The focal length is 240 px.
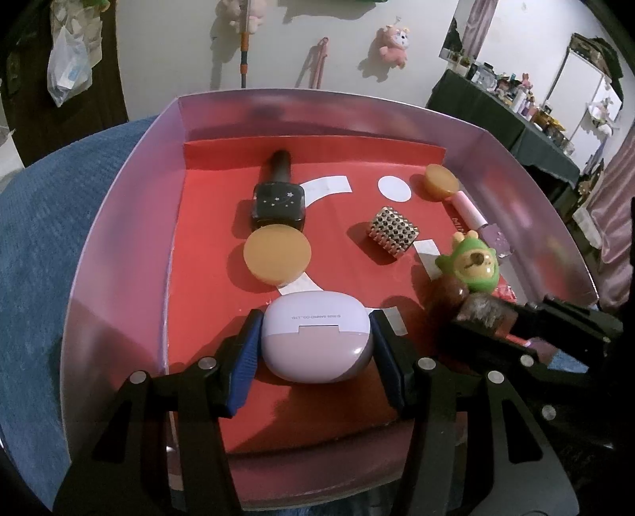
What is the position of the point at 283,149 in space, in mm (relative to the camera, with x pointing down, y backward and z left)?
(-84, -186, 25)

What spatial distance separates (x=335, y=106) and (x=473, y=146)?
0.572ft

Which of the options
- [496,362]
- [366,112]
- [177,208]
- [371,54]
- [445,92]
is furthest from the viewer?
[445,92]

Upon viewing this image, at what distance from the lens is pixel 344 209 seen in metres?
0.18

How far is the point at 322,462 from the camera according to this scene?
0.09 meters

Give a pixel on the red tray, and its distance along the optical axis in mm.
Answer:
(206, 238), 149 mm

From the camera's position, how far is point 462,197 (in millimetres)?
192

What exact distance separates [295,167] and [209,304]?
131 millimetres

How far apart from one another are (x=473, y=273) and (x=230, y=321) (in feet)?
0.47

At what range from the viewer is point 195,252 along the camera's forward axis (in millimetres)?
142

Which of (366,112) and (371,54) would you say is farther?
(371,54)

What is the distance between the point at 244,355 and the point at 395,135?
0.721 ft

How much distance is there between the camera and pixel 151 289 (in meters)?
0.11

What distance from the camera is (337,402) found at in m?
0.11

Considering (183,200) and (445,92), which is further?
(445,92)

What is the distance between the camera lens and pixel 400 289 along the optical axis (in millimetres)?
152

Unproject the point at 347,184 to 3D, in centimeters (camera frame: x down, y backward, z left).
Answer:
(-5.8, -19.9, -2.7)

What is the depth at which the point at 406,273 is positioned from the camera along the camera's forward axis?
160 mm

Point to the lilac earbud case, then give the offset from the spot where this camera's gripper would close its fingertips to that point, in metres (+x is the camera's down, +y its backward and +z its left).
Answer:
[316, 336], offset (-0.001, 0.034, -0.001)
